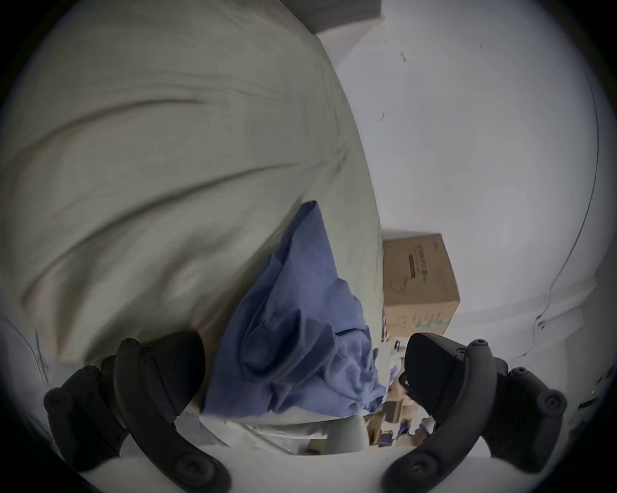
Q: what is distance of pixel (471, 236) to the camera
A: Approximately 1128 millimetres.
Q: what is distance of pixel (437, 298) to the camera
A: Approximately 895 millimetres.
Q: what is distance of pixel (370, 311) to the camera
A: Approximately 556 millimetres.
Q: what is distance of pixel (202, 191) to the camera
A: Approximately 87 millimetres.
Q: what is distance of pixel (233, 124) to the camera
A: Approximately 108 millimetres.
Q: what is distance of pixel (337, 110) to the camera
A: Approximately 458 millimetres.
